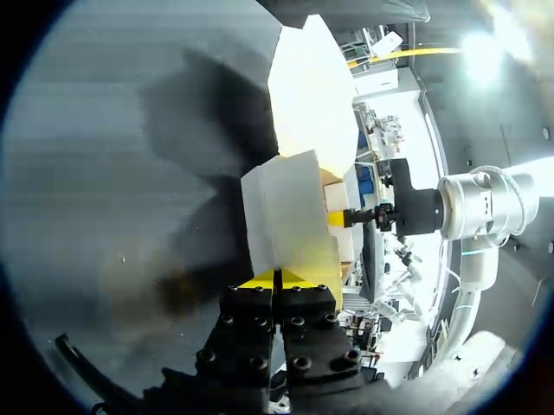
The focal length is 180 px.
Let me know the depth of the surface at <266, 175>. Answer in meters.

around 0.13 meters

the surface at <212, 141> vs the surface at <390, 65>, which is further away

the surface at <390, 65>

Depth-wise, the surface at <423, 174> or the surface at <208, 222>: which comes first?

the surface at <208, 222>

Camera distance of the surface at <410, 136>, in meters?

around 3.55 meters

Camera-to-surface at <373, 329> range, in meters?

around 1.43 meters

